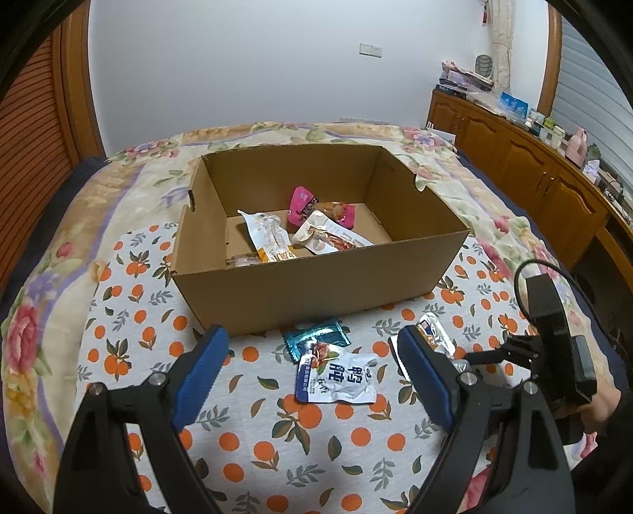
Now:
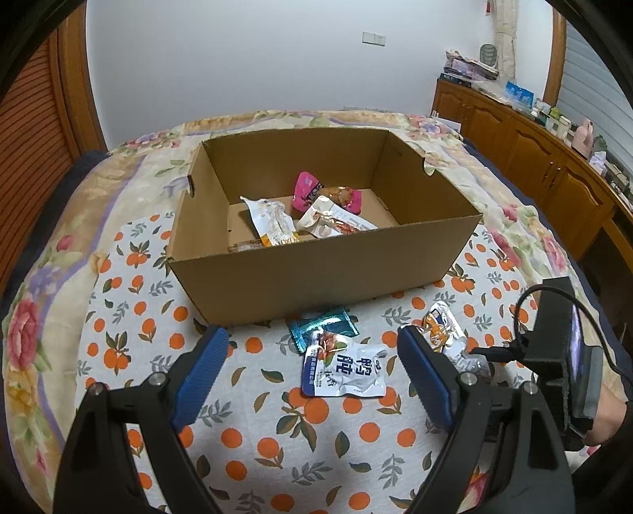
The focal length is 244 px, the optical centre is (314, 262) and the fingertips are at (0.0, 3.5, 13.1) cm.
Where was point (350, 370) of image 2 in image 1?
[342, 378]
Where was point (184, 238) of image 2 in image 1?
[185, 251]
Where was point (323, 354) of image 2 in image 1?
[316, 362]
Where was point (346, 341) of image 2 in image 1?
[338, 350]
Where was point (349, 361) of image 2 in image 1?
[340, 369]
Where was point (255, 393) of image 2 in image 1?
[252, 399]
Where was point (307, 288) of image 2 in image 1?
[302, 300]
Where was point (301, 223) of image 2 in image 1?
[296, 237]
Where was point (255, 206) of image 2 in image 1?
[252, 219]
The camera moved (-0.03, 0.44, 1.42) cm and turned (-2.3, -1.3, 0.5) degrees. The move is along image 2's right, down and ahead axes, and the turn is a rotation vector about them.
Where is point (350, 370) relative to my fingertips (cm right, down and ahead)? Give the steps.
Same point in image 1: (342, 378)
Lens distortion: small
Corrected for the turn = (342, 378) rotated by (2.3, 1.3, -0.5) degrees = (348, 366)
Parallax in y = 366 - 370 = -4 px, too small to triangulate
Estimated depth: about 21.8 cm
Right of the camera: about 3.5 cm
Down from the camera: about 10.4 cm
From the fingertips = (right, down, depth) - fingertips = (3.5, 10.4, 21.8) - (0.0, 3.5, 13.1) = (3.5, 6.9, 8.7) cm
Between the fingers? no
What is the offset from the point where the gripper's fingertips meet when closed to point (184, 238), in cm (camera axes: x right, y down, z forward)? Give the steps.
Same point in image 1: (185, 251)
Lens distortion: too large to triangulate
Estimated depth: about 19.1 cm
Right of the camera: about -11.4 cm
Down from the camera: about -2.1 cm
From the fingertips = (right, down, depth) - fingertips = (-11.4, -2.1, 19.1) - (0.0, 3.5, 13.1) = (-11.4, -5.6, 6.0) cm
Between the fingers? no
